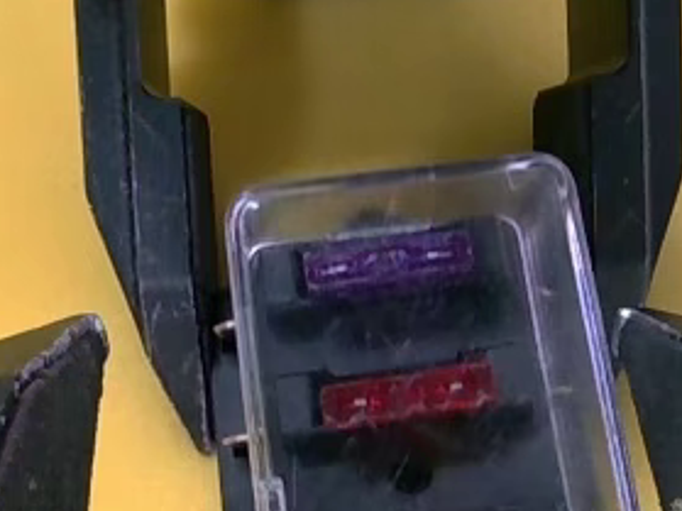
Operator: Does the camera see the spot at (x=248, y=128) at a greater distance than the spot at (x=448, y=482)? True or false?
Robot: True
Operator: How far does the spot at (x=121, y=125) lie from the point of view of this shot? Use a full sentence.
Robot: The z-distance from the camera to the spot at (x=121, y=125) is 130 mm.
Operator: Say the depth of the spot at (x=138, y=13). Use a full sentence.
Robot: Relative to the camera, the spot at (x=138, y=13) sits at a depth of 130 mm.
